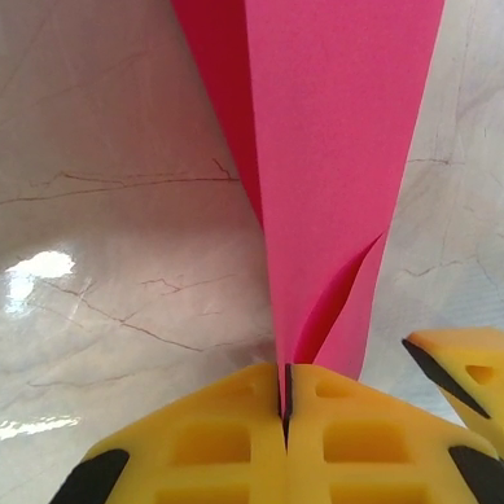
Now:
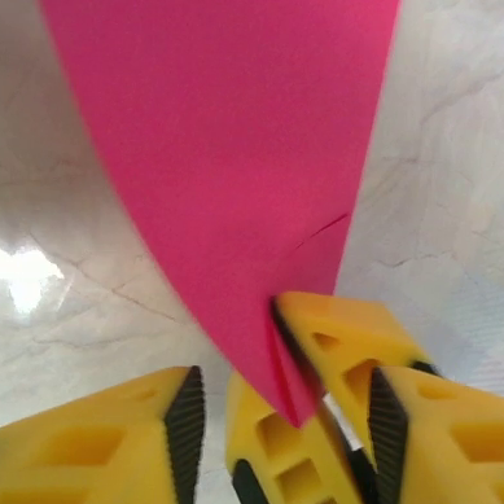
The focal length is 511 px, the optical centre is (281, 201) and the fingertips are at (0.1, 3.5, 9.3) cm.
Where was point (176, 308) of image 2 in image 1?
[192, 335]
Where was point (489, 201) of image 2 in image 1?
out of view
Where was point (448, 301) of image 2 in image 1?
[470, 307]
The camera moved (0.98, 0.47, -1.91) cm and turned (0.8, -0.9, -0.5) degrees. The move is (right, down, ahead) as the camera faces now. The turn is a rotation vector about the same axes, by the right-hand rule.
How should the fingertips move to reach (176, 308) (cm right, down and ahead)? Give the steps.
Same point in image 1: (192, 335)
Lens distortion: small
With the camera's turn undone = (192, 335) rotated by (-0.8, 0.9, 0.5) degrees = (199, 342)
Parallax in y = 342 − 308 = 34 px
Pixels from centre = 342 − 201 = 141 px
Depth = (focal length × move down − pixels from centre × move ahead) ÷ parallax = (511 × 0.47 − 141 × (-1.91)) ÷ 34 = (240.17 − (-269.31)) ÷ 34 = 509.48 ÷ 34 = 15.0 cm
Right of the camera = (x − centre x) × depth ÷ focal length = (176 − 281) × 15.0 ÷ 511 = -3.1 cm
Down from the camera = (y − centre y) × depth ÷ focal length = (308 − 201) × 15.0 ÷ 511 = 3.1 cm
From the fingertips = (right, down, depth) − fingertips = (-3.1, 3.1, 15.0) − (0.1, 3.5, 9.3) = (-3.2, -0.4, 5.7) cm
Between the fingers? no
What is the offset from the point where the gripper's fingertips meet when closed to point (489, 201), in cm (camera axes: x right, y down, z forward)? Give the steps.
Same point in image 1: out of view, so can't triangulate
Depth ≈ 26.5 cm
Right of the camera = (x − centre x) × depth ÷ focal length = (489 − 281) × 26.5 ÷ 511 = 10.8 cm
Down from the camera = (y − centre y) × depth ÷ focal length = (201 − 201) × 26.5 ÷ 511 = 0.0 cm
From the fingertips = (right, down, depth) − fingertips = (10.8, 0.0, 26.5) − (0.1, 3.5, 9.3) = (10.7, -3.5, 17.2) cm
Between the fingers? no
